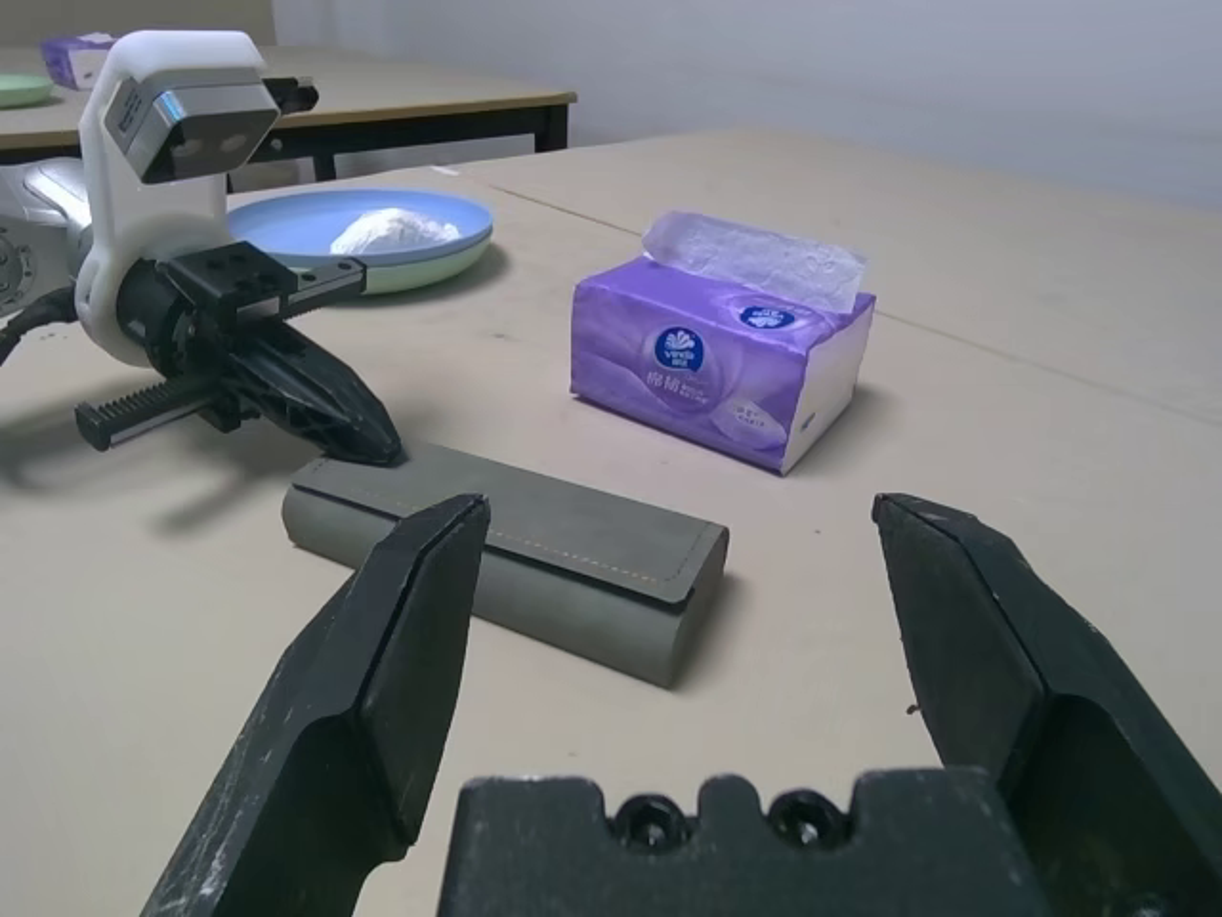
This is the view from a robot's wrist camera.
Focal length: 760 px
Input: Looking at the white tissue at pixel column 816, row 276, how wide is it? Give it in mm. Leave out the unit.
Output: 27
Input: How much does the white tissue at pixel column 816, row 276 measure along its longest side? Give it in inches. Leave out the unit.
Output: 4.1
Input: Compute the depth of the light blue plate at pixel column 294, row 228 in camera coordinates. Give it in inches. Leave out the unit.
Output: 23.0
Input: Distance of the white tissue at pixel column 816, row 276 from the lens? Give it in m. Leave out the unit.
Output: 0.339
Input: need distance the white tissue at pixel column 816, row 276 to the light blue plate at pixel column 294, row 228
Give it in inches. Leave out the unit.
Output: 16.9
